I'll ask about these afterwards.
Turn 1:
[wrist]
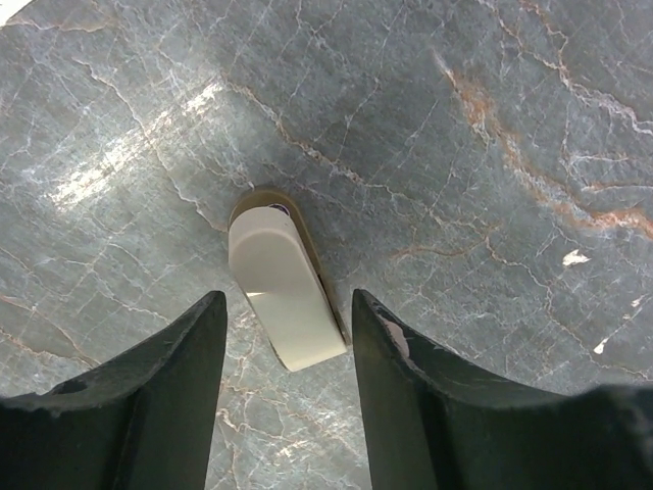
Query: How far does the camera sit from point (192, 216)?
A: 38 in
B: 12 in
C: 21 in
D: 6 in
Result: D
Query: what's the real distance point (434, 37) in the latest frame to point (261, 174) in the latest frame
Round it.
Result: 3 in
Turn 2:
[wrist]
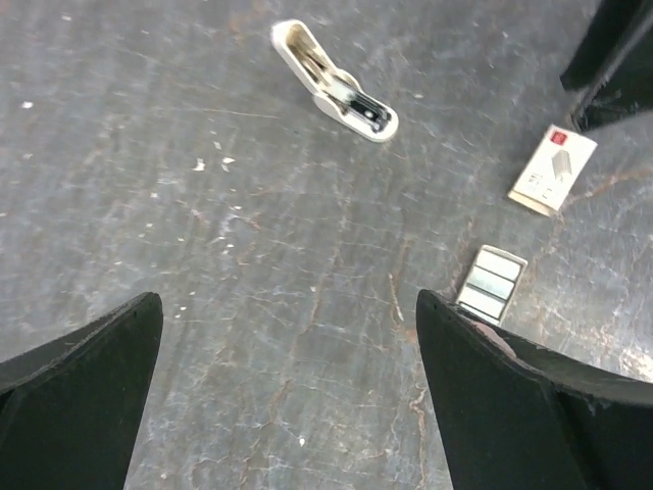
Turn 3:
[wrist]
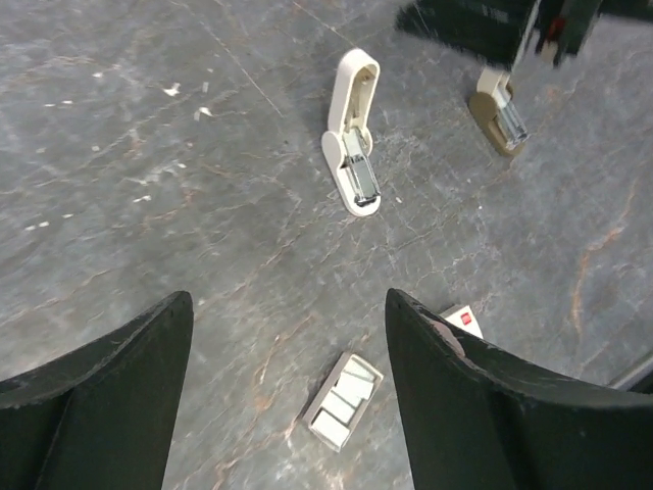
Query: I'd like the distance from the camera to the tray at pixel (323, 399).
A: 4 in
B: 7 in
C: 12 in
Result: C
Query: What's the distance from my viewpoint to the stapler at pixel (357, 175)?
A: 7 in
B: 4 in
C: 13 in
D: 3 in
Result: C
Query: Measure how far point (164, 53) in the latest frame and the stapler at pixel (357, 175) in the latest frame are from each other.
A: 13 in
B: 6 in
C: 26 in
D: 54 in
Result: B
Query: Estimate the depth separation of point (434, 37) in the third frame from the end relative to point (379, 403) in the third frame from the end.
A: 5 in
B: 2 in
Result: B
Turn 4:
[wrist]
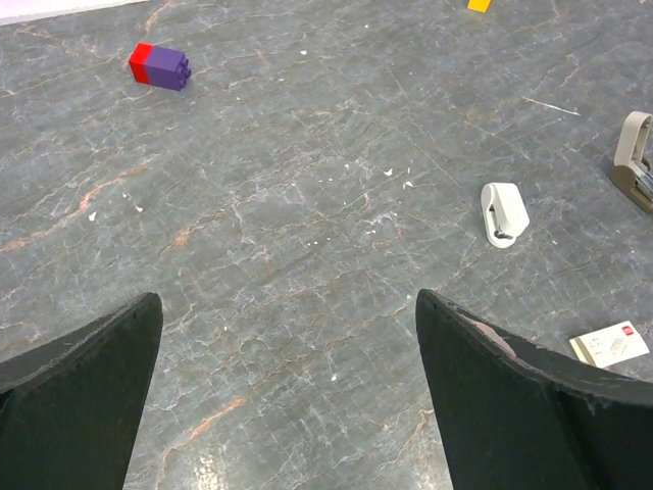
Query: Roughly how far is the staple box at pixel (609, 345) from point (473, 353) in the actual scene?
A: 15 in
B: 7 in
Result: A
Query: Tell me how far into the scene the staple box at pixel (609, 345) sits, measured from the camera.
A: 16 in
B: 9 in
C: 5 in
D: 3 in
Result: A
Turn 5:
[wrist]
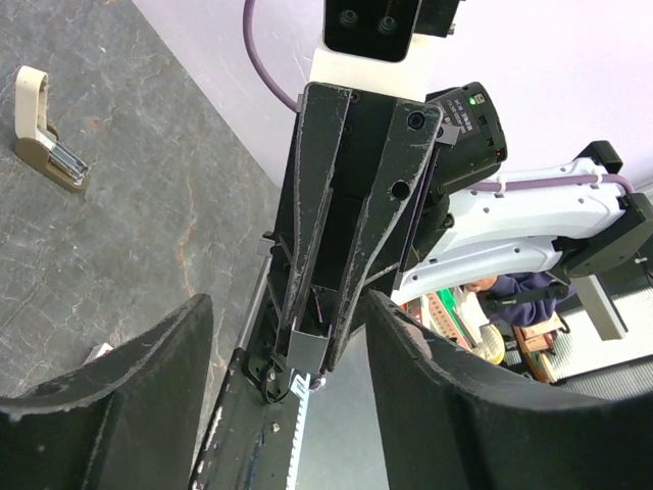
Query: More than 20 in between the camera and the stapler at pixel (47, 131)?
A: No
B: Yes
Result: A
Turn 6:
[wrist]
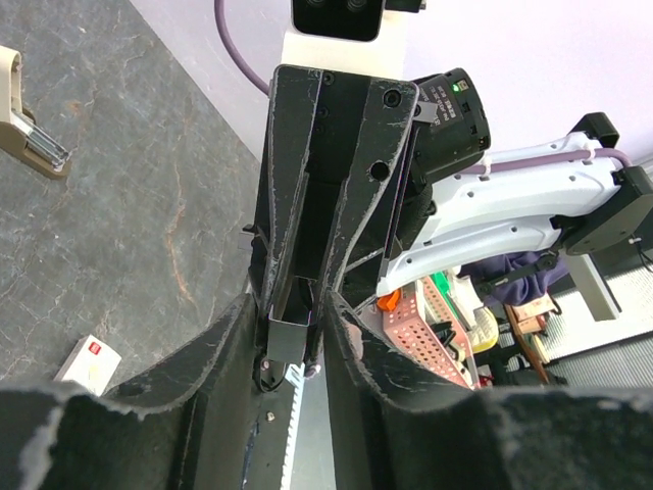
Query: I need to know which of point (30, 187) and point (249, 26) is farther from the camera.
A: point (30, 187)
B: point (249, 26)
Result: B
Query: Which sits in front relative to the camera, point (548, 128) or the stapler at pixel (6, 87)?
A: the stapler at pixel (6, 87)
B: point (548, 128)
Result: A
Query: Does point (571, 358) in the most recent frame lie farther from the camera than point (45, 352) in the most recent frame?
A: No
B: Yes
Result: B
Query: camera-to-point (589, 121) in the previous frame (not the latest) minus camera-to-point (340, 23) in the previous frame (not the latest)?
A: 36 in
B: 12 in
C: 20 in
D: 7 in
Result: C
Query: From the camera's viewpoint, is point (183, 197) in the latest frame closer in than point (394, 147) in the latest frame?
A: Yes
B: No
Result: B
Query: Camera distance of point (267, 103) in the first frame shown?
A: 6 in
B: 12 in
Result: A
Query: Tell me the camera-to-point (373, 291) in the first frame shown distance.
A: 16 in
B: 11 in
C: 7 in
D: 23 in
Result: C
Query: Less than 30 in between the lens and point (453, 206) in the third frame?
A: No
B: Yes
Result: B
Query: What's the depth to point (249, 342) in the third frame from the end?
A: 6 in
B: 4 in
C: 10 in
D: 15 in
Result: D
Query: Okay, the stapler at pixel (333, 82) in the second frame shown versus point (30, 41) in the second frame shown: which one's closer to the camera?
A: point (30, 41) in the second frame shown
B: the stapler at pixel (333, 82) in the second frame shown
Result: B
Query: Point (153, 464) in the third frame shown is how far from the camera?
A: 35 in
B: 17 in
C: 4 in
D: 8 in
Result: C
